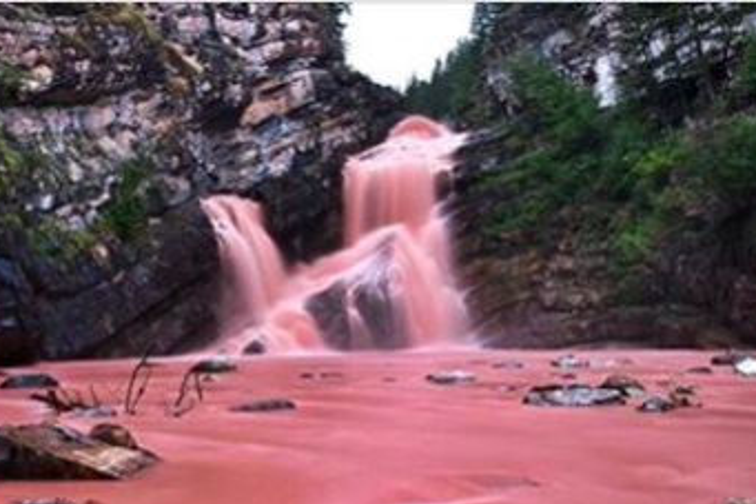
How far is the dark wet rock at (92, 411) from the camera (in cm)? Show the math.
Edges: (74, 414), (117, 410)
True size ~ 32.1 cm
Apparent size = sqrt((117 - 74)**2 + (414 - 410)**2) = 43 px
Focal length ~ 940 px
Distance = focal length * true size / apparent size = 940 * 32.1 / 43 = 701.7 cm
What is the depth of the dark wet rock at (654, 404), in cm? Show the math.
Edges: (636, 406), (678, 406)
True size ~ 30.6 cm
Apparent size = 678 - 636 = 42 px
Distance = focal length * true size / apparent size = 940 * 30.6 / 42 = 684.9 cm
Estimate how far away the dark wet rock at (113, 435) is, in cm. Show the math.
Edges: (88, 432), (138, 444)
True size ~ 27.4 cm
Apparent size = sqrt((138 - 88)**2 + (444 - 432)**2) = 51 px
Distance = focal length * true size / apparent size = 940 * 27.4 / 51 = 505.0 cm
